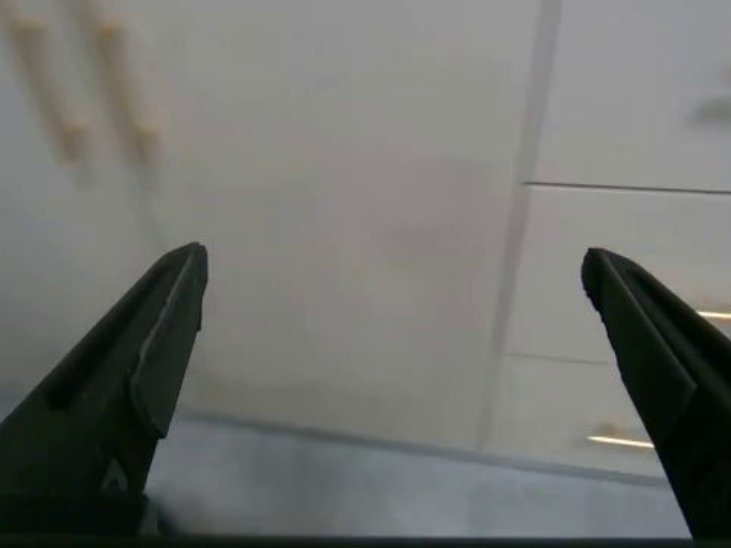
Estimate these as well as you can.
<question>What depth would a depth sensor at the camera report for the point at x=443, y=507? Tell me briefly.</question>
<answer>68.8 cm or so.</answer>
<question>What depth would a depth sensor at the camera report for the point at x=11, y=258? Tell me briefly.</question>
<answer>59.3 cm or so.</answer>
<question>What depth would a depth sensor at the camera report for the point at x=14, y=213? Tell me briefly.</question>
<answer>54.3 cm or so.</answer>
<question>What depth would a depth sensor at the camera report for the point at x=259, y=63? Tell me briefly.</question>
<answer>38.1 cm or so.</answer>
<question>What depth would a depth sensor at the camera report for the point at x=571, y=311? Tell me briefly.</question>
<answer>47.4 cm or so.</answer>
